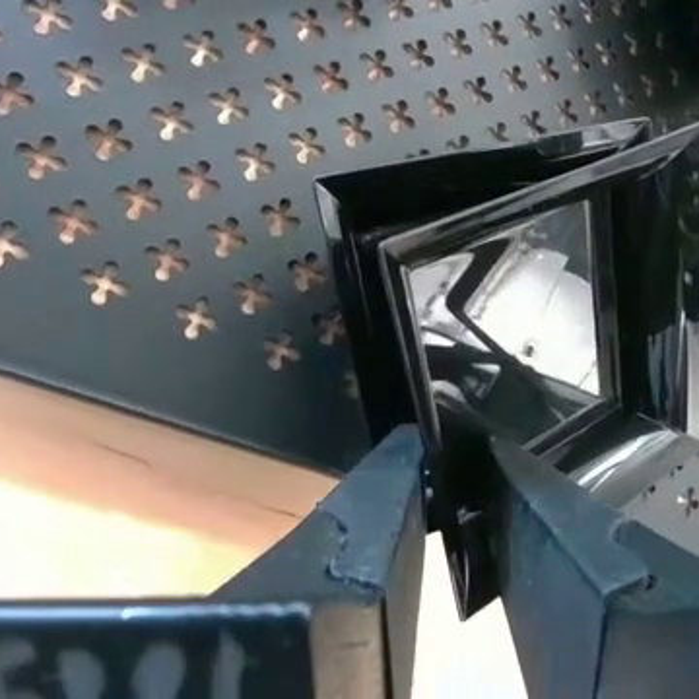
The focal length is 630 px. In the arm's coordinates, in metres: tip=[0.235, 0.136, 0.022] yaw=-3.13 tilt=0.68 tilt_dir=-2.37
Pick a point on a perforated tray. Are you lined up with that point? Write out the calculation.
Perforated tray: pixel (59, 175)
Spot straight below the gripper: (395, 458)
Offset right in the image ≈ -0.061 m
Offset up in the image ≈ 0.048 m
Image right, in the arm's axes = (cos(yaw), sin(yaw)) = (cos(-3.13), sin(-3.13)) = (-1.000, -0.012)
Image up, in the arm's axes = (-sin(yaw), cos(yaw)) = (0.012, -1.000)
Move = offset right × image right + offset up × image up = -0.061 × (-1.000, -0.012) + 0.048 × (0.012, -1.000) = (0.062, -0.047) m
Goal = tip + move = (0.235, 0.136) + (0.062, -0.047) = (0.297, 0.089) m
Distance to move = √(0.062² + (-0.047)²) = 0.078 m
Lined up (within 0.02 m)? 0.078 ≥ 0.02, so no
